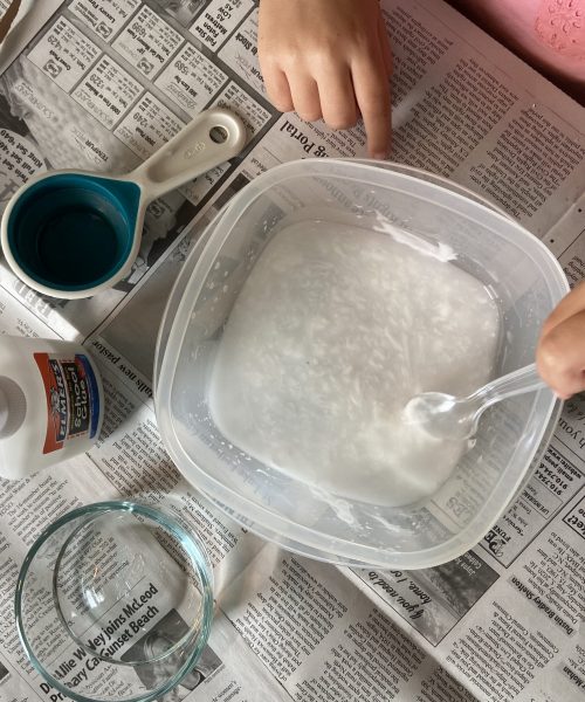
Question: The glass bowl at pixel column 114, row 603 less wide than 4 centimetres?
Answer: no

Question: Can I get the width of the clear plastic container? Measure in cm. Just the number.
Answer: 19.7

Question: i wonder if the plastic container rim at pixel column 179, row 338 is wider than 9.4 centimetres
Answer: yes

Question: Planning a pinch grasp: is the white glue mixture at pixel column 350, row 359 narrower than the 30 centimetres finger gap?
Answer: yes

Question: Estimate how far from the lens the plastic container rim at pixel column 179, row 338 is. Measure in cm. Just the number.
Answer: 50.4

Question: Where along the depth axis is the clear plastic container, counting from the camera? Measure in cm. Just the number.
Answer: 53.7

